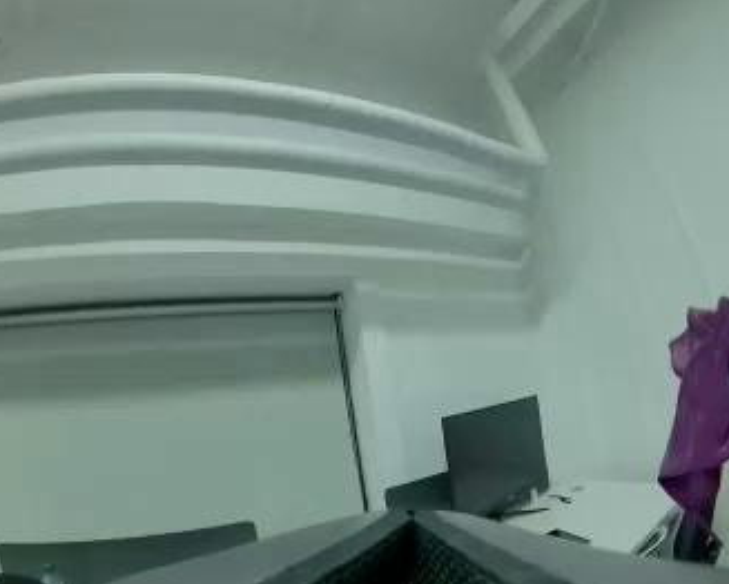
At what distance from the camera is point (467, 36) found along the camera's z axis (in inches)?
71.60

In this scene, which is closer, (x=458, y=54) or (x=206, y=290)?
(x=206, y=290)

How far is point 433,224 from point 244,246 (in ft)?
2.54

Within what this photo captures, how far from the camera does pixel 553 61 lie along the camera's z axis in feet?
5.17

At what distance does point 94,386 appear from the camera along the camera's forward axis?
1.02 m

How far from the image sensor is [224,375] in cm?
119.8

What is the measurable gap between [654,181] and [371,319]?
53.55 inches

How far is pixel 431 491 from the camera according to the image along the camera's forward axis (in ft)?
3.31

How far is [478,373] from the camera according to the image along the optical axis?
1.37 metres

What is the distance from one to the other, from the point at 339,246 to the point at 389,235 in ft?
0.75

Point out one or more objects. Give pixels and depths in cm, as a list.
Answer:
- cloth (712, 404): 17.5 cm

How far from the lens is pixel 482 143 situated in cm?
102.1

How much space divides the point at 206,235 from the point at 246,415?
0.67m

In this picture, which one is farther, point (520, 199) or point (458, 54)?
point (458, 54)

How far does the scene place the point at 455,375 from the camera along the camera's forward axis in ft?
4.34

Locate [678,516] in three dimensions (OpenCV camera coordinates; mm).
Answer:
(1037, 715, 668)

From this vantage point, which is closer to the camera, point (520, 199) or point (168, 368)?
point (168, 368)

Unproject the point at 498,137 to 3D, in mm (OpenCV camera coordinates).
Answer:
(783, -966, 1892)
